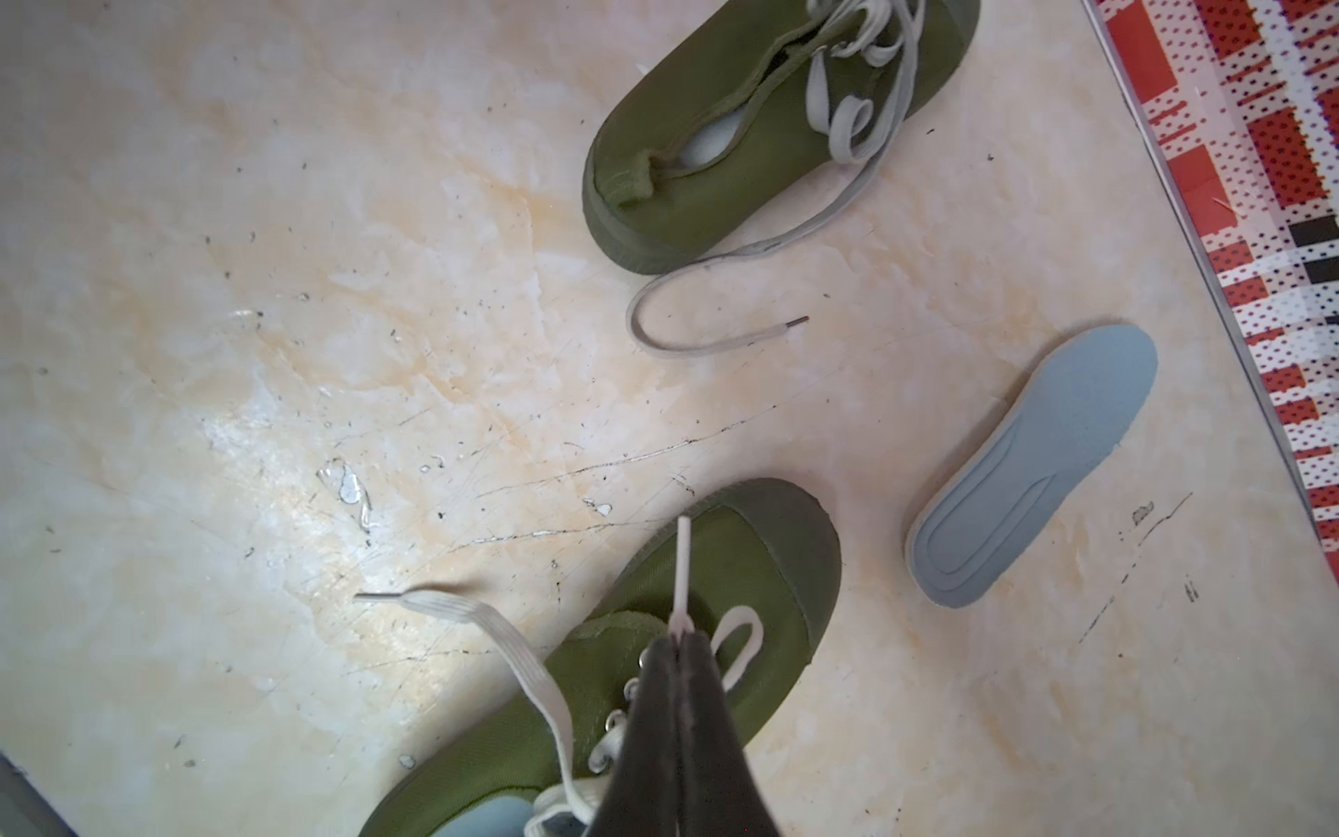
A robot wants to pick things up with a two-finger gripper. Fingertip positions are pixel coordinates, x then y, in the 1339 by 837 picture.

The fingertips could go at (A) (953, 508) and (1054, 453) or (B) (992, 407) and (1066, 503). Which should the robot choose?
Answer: B

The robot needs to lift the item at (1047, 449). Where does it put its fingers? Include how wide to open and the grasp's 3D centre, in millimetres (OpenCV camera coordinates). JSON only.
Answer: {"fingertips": [[1000, 400], [1084, 485]], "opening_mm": 90, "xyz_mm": [249, 20, 316]}

